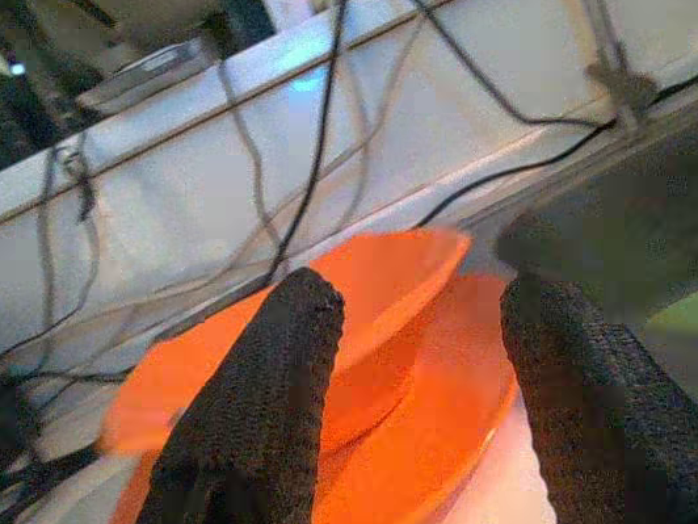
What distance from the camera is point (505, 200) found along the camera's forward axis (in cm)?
50.2

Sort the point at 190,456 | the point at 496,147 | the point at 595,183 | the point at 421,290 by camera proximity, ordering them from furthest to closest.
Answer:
the point at 496,147 → the point at 595,183 → the point at 421,290 → the point at 190,456

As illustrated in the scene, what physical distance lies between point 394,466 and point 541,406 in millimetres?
140

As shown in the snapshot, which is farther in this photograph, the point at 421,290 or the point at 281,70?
the point at 281,70

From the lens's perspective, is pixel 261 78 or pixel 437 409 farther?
pixel 261 78

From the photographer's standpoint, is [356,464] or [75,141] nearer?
[356,464]

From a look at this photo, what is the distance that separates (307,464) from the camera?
78 millimetres

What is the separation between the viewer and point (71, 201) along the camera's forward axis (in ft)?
1.74

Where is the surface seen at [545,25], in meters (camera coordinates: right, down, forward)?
(0.208, -0.250, 0.544)

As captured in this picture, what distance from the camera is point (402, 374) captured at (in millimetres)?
251

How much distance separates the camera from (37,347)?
21.62 inches

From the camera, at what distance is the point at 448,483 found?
17.8 centimetres

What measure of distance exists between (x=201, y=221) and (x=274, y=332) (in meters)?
0.49

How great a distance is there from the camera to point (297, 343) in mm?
80

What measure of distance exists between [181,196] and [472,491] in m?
0.44

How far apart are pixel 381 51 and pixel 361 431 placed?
15.79 inches

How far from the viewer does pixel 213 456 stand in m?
0.06

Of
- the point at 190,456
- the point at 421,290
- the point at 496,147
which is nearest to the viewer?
the point at 190,456

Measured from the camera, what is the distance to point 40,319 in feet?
1.82

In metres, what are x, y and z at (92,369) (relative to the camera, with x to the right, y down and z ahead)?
(-0.257, 0.108, 0.544)

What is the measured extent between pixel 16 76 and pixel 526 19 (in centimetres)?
52.6

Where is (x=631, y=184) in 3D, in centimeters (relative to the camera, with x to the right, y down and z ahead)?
(27.0, -7.4, 48.7)

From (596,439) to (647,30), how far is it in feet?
2.11
